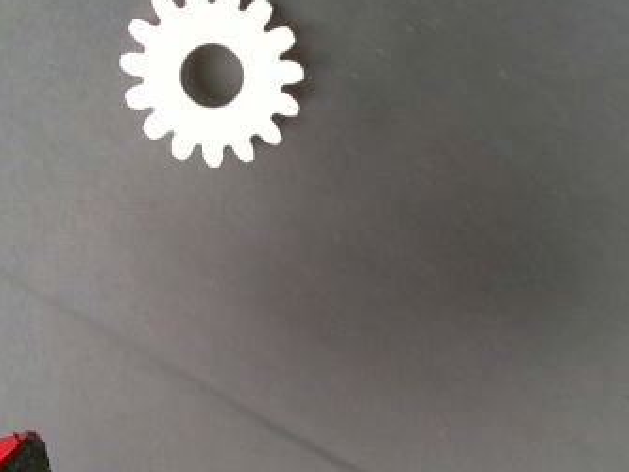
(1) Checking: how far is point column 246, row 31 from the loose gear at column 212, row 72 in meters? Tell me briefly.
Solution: About 0.017 m.
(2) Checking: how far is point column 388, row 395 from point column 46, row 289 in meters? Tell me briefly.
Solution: About 0.106 m.
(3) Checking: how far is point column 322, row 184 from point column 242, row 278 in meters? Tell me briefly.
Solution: About 0.036 m.
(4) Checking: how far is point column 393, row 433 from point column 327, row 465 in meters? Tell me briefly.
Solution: About 0.024 m.
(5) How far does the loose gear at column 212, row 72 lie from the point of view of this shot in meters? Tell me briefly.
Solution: Estimated at 0.181 m.
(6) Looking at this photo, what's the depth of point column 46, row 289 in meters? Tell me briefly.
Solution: Estimated at 0.215 m.
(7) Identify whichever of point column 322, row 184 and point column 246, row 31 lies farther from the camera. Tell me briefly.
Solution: Point column 322, row 184 is further away.
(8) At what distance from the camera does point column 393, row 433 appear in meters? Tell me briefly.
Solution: Depth: 0.228 m.
